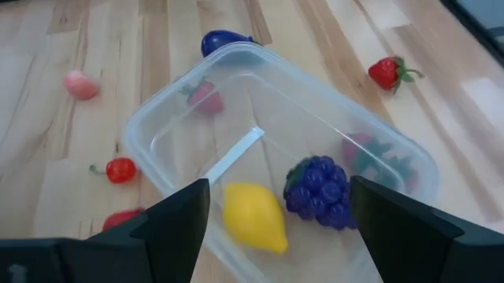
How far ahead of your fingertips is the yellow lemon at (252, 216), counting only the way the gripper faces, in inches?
2.2in
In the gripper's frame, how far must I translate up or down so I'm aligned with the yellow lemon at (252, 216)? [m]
down 0.055m
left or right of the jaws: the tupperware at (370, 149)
right
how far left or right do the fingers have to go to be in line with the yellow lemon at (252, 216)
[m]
left 0.012m
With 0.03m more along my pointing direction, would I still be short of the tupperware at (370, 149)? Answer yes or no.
yes
